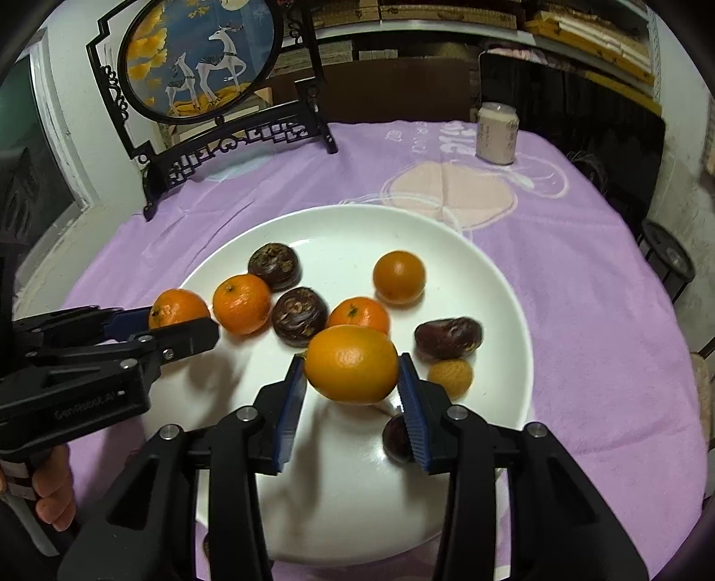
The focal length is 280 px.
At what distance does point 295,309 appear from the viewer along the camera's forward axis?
17.6cm

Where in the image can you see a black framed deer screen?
(201, 67)

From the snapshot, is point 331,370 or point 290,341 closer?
point 331,370

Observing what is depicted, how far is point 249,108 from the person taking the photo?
0.949m

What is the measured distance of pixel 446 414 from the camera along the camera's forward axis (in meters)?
0.074

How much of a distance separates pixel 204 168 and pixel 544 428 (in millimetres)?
602

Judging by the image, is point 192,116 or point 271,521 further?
point 192,116

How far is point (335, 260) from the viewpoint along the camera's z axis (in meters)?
0.230

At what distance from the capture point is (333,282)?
0.217 meters

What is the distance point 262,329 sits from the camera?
0.195 m

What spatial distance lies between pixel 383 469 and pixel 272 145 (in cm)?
53.8

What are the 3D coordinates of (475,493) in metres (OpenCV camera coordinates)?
(0.027, 0.045, 0.045)

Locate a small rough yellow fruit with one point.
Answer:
(452, 378)

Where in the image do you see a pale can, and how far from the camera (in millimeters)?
(496, 132), 308 millimeters

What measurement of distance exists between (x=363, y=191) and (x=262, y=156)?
289 mm

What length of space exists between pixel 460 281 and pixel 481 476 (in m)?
0.151

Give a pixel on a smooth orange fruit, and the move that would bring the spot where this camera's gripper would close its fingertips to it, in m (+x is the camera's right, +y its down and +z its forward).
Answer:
[351, 364], offset (-0.002, -0.010, -0.030)

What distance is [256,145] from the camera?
45.4 cm

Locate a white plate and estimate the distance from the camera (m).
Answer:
[491,286], 0.164 m

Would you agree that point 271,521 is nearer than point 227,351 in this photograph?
Yes

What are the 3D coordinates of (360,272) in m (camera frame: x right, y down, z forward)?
(0.005, -0.015, 0.219)

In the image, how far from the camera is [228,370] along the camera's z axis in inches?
6.91
